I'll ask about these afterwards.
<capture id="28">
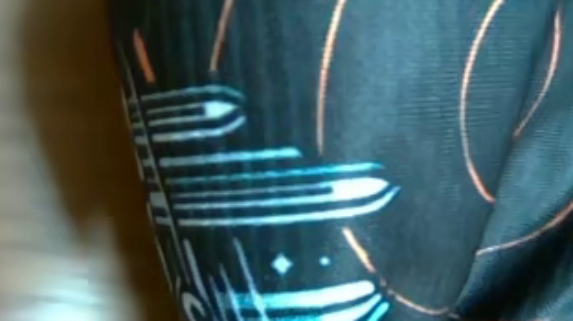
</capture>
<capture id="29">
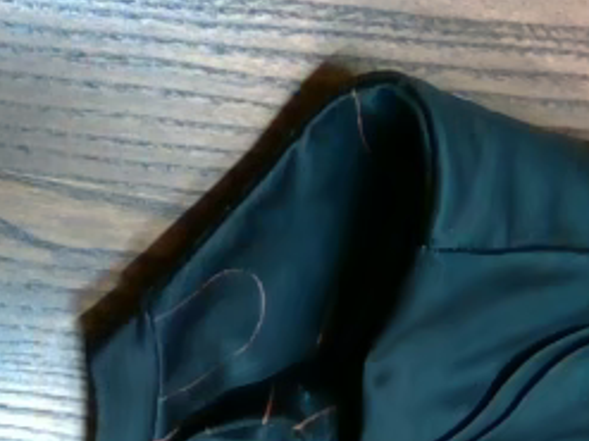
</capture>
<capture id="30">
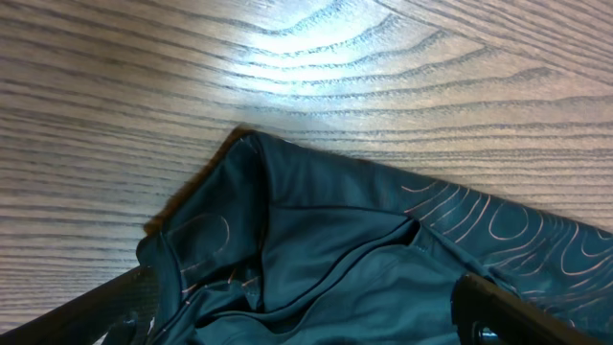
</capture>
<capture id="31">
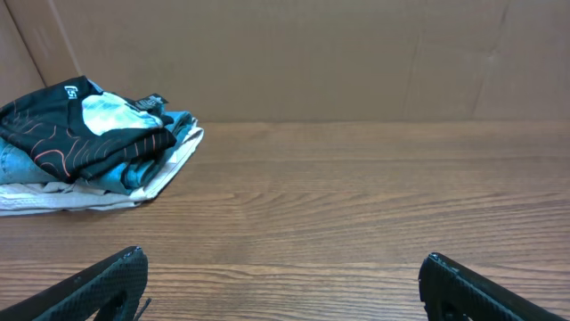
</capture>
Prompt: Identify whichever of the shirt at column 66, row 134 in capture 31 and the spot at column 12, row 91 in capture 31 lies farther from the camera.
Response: The more distant is the spot at column 12, row 91 in capture 31.

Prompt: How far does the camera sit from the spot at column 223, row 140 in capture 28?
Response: Roughly 0.06 m.

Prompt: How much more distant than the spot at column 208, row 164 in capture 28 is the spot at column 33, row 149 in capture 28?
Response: It's 0.03 m deeper.

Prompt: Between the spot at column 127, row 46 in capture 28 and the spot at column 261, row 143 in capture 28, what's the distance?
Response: The distance is about 0.02 m.

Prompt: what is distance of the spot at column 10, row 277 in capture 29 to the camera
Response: Somewhere near 0.16 m.

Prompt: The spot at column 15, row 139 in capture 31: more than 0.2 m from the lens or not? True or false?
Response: true

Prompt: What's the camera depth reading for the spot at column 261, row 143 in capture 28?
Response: Depth: 0.06 m.

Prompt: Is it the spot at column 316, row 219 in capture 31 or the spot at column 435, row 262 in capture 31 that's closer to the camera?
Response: Going with the spot at column 435, row 262 in capture 31.

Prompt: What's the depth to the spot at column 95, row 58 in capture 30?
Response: The spot at column 95, row 58 in capture 30 sits about 0.13 m away.

